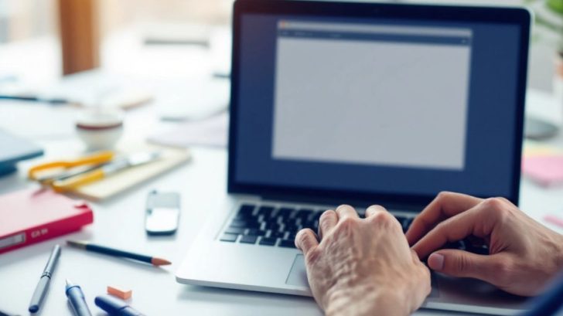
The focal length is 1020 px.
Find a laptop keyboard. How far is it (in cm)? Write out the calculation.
Location: (298, 219)
Endpoints: (231, 222), (486, 247)
Size in pixels = √((486 − 231)² + (247 − 222)²) = 256 px
Physical size ≈ 29.0 cm
Distance from the camera = focal length × physical size / size in pixels = 1020 × 29.0 / 256 = 115.5 cm
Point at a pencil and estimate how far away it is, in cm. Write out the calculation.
Location: (117, 253)
Endpoints: (66, 242), (170, 263)
Size in pixels = √((170 − 66)² + (263 − 242)²) = 106 px
Physical size ≈ 11.5 cm
Distance from the camera = focal length × physical size / size in pixels = 1020 × 11.5 / 106 = 110.7 cm
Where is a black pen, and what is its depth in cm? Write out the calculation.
Location: (44, 280)
Endpoints: (32, 312), (58, 245)
Size in pixels = √((58 − 32)² + (312 − 245)²) = 72 px
Physical size ≈ 7.3 cm
Distance from the camera = focal length × physical size / size in pixels = 1020 × 7.3 / 72 = 103.4 cm
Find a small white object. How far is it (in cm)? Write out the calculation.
Location: (100, 127)
Endpoints: (78, 135), (122, 120)
Size in pixels = √((122 − 78)² + (135 − 120)²) = 46 px
Physical size ≈ 6.4 cm
Distance from the camera = focal length × physical size / size in pixels = 1020 × 6.4 / 46 = 141.9 cm
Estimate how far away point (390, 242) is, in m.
1.02
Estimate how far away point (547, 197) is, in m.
1.31
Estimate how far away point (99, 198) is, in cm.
124.1
